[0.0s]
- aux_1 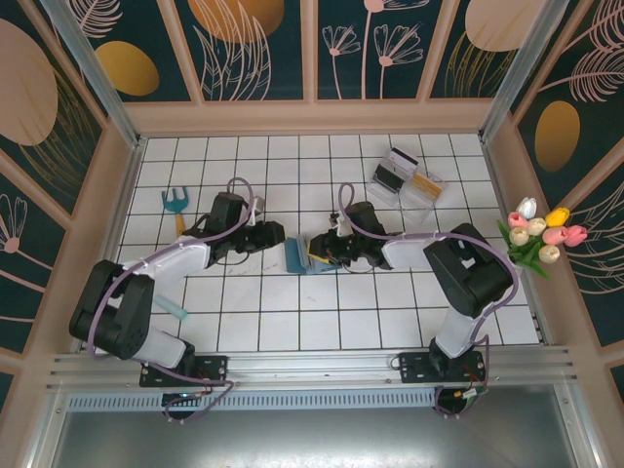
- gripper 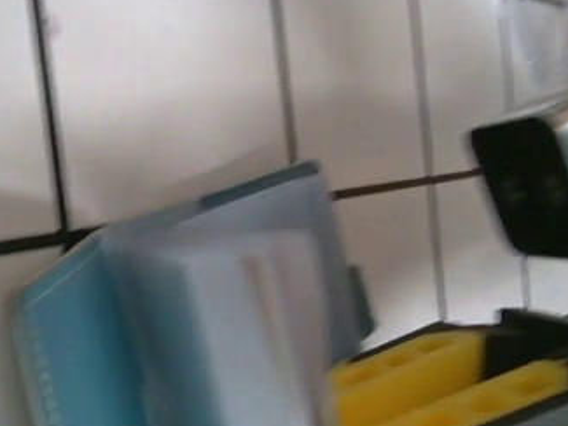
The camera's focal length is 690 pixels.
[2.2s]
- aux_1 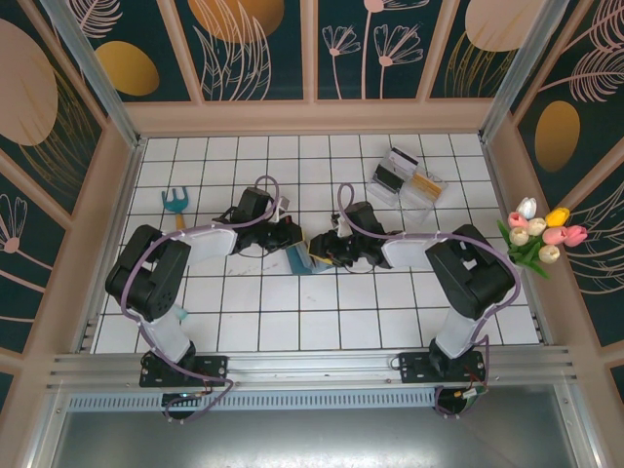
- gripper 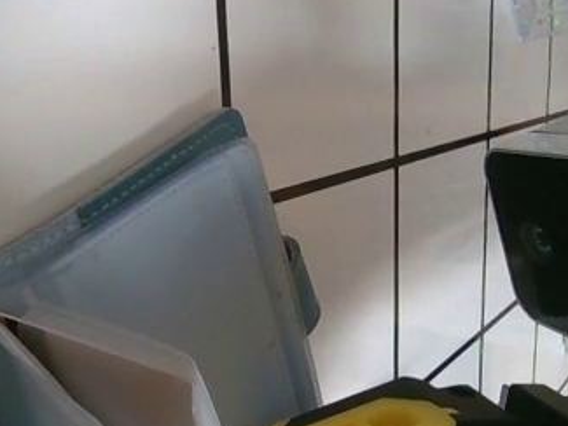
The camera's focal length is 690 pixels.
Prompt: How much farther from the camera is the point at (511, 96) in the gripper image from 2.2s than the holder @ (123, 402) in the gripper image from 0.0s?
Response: 0.208 m

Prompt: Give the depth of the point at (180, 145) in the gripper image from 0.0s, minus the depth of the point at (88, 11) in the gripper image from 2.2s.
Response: 0.071 m

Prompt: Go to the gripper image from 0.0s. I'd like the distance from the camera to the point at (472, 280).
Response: 0.362 m

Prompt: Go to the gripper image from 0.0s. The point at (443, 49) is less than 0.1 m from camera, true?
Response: No

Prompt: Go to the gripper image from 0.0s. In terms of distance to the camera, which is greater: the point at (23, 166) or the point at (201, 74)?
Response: The point at (201, 74)

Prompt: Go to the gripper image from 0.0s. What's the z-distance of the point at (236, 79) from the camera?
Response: 0.233 m

